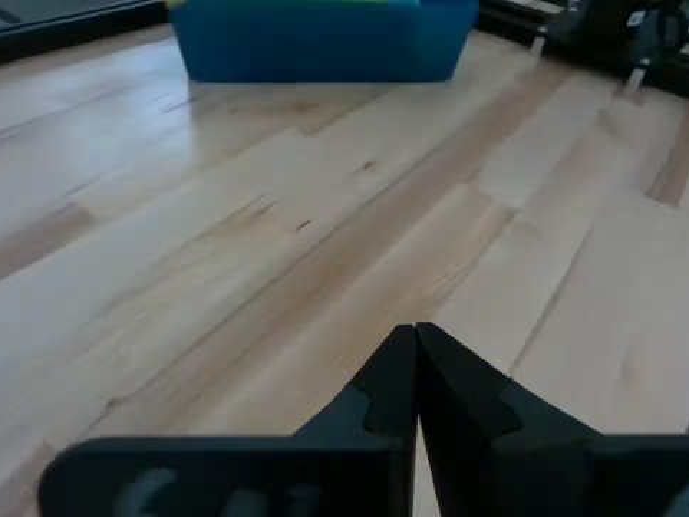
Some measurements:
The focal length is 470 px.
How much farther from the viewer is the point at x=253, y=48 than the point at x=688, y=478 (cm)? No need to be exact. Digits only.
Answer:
34
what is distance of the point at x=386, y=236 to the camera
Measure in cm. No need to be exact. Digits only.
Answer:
27
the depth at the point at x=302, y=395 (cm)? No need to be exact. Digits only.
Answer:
20
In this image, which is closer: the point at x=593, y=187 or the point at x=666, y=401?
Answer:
point at x=666, y=401
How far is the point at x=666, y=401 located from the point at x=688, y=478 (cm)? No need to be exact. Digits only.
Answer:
21
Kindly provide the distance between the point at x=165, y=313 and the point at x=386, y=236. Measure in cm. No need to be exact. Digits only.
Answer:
13
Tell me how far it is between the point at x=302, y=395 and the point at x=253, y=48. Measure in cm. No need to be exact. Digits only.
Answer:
29
